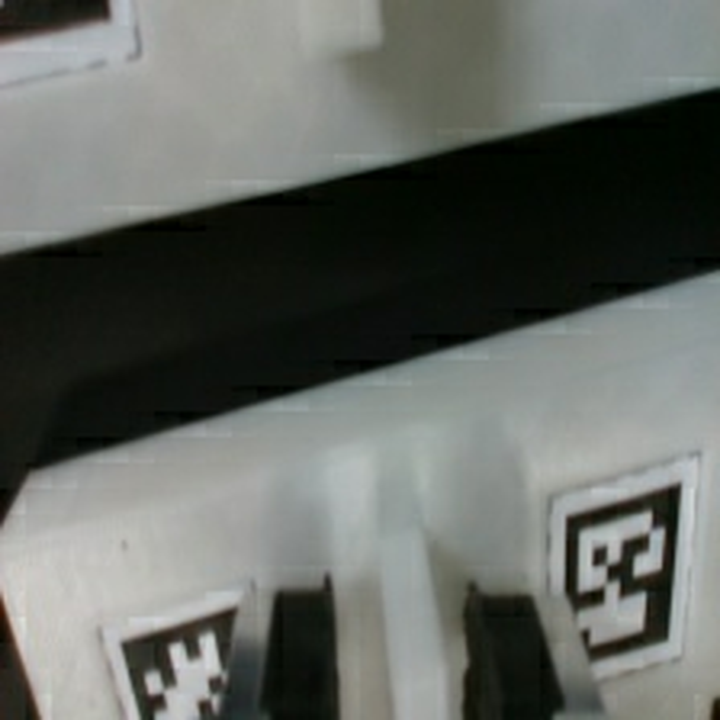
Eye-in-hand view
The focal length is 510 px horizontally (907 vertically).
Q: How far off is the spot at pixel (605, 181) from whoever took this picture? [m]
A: Looks like 0.084 meters.
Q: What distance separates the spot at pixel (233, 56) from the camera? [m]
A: Estimated at 0.064 meters.
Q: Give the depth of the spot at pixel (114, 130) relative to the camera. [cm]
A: Somewhere near 6.5 centimeters.
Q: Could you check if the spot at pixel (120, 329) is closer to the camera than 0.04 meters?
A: nope
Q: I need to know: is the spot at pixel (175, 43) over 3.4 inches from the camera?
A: nope
